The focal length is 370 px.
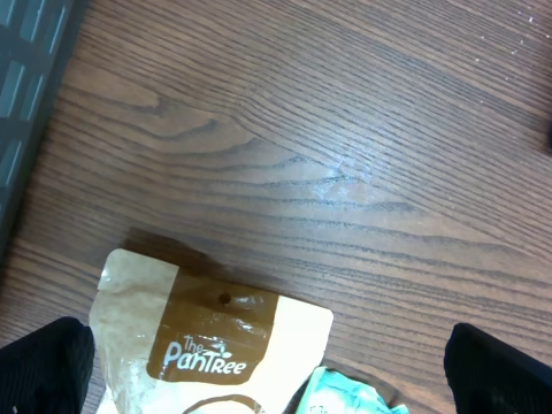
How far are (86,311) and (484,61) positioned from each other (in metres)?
0.321

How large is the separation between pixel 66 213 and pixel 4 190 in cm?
5.2

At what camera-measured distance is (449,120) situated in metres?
0.260

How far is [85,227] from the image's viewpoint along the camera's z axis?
24.4cm

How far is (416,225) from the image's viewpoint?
0.265 meters

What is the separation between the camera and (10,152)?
185mm

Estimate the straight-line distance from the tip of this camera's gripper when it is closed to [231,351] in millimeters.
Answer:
149

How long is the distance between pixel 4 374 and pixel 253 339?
0.595 ft

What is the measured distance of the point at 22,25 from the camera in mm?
159

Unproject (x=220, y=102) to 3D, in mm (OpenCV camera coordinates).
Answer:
(-37, -68, 244)

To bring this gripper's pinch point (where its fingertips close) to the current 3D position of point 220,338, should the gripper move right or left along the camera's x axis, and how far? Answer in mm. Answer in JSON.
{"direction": "left", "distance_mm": 31}

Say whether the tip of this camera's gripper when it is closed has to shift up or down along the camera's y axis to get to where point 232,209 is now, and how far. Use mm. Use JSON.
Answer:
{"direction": "up", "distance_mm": 32}

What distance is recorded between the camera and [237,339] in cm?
23.2

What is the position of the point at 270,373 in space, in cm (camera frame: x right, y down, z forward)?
(-0.4, 10.9, 24.5)

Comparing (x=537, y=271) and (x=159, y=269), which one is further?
(x=537, y=271)

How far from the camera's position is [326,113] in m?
0.252

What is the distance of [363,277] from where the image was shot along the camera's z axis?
266 mm

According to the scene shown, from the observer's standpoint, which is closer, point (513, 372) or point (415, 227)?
point (513, 372)

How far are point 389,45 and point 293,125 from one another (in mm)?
84

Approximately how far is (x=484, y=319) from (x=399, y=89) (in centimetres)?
17.8

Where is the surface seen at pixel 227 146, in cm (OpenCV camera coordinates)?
(-3.3, -4.0, 24.8)

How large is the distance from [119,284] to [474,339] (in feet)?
0.655

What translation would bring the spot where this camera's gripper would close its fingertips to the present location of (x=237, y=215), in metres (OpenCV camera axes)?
(-0.022, -0.028, 0.158)

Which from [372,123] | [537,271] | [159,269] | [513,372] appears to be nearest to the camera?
[513,372]

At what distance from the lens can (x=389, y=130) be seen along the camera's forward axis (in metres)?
0.257

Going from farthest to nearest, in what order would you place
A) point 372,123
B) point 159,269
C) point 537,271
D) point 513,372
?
point 537,271 > point 372,123 > point 159,269 > point 513,372

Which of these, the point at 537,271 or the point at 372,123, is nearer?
the point at 372,123
